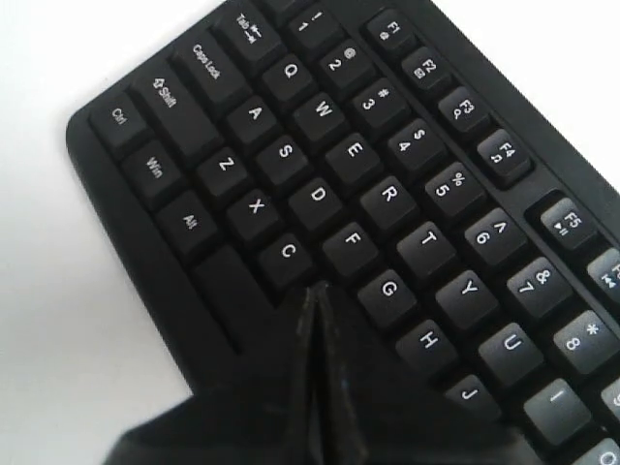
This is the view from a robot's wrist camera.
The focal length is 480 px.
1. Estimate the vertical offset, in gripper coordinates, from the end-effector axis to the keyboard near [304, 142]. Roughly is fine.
up: 4 centimeters
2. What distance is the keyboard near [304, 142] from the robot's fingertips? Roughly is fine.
7 centimeters
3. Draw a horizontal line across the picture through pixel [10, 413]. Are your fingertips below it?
no
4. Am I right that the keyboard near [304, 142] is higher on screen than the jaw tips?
yes
